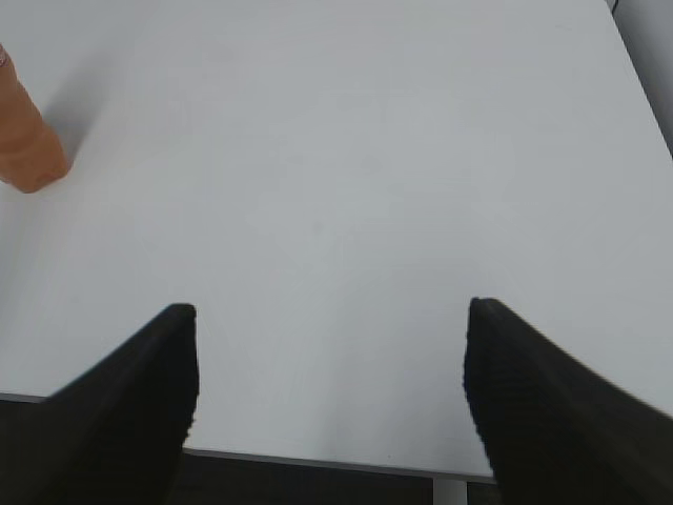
When the spot at (200, 210) and the spot at (51, 54) are compared by distance to the camera, the closer is the spot at (200, 210).
The distance between the lens and the spot at (291, 229) is 426 mm.
As the crow flies, the spot at (301, 311) to the spot at (291, 229) is 76 mm.
The camera depth at the spot at (389, 227) is 428 mm.
Looking through the camera, the spot at (301, 311) is about 382 mm away.
The picture puts the spot at (442, 54) at a depth of 569 mm.
As the crow flies, the spot at (200, 210) to the spot at (442, 54) is 319 mm.
The distance separating the spot at (481, 63) and the spot at (51, 54) is roughly 464 mm.
